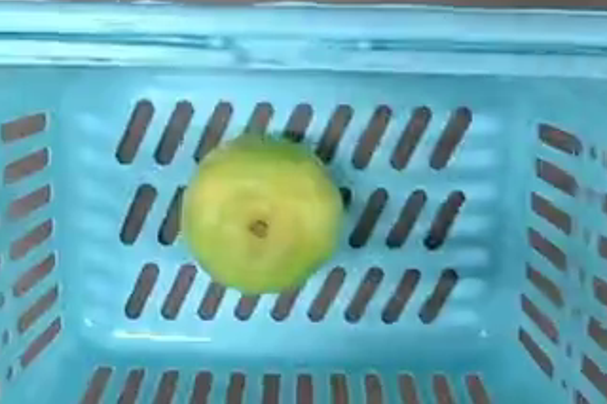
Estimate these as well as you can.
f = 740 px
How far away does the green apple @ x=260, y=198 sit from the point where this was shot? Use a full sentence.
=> Along the camera's viewing axis, the green apple @ x=260, y=198 is 35.6 cm out.
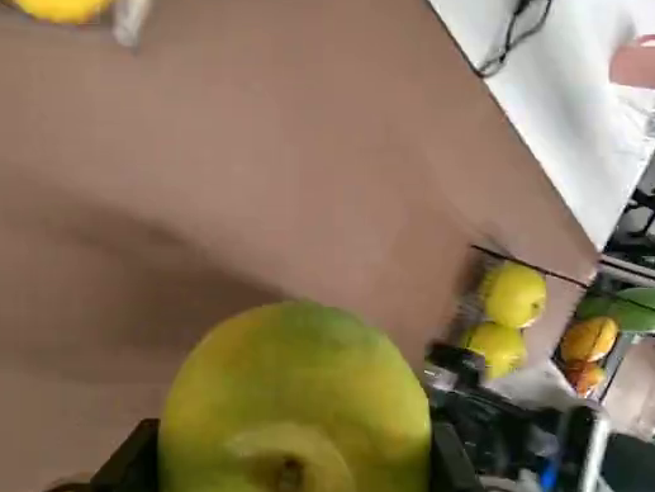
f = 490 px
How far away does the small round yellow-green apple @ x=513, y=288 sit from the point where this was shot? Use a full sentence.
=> Along the camera's viewing axis, the small round yellow-green apple @ x=513, y=288 is 81.3 cm out.
